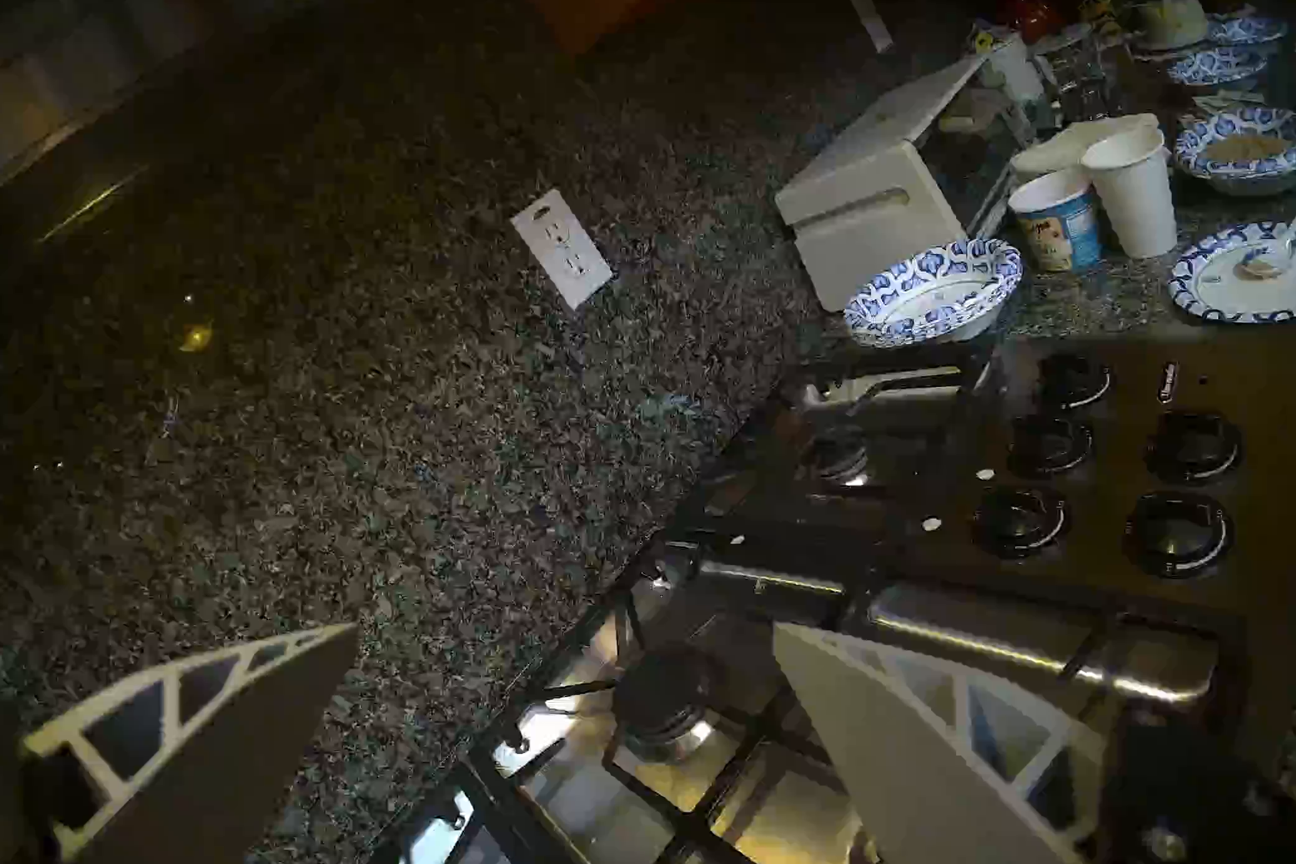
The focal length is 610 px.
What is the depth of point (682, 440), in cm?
72.2
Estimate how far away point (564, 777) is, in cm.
45.6
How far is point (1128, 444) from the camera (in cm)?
36.5
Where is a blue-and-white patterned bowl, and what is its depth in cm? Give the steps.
Position in the image: (911, 295)
Edges: (845, 306), (1017, 282)
Size in pixels = √((1017 − 845)² + (306 − 282)²) = 174 px
True size ≈ 17.8 cm
Distance = focal length × true size ÷ size in pixels = 610 × 17.8 ÷ 174 = 62.4 cm
